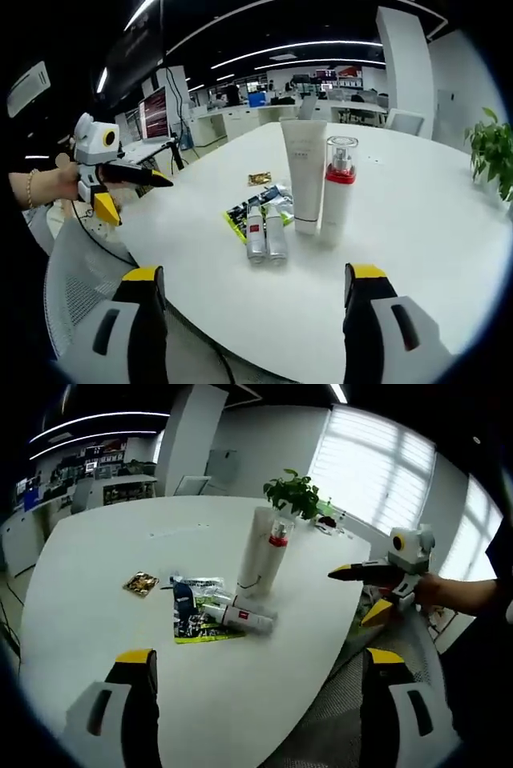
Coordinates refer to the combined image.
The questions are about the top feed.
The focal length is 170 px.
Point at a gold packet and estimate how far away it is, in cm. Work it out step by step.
Position in the image: (259, 178)
Edges: (248, 181), (270, 177)
Size in pixels = sqrt((270 - 248)**2 + (181 - 177)**2) = 22 px
Physical size ~ 6.6 cm
Distance from the camera = focal length * physical size / size in pixels = 170 * 6.6 / 22 = 51.0 cm
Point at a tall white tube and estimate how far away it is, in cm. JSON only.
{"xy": [305, 176], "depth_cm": 22.8}
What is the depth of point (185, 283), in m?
0.234
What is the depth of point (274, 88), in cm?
533.0
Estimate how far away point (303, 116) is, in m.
1.964
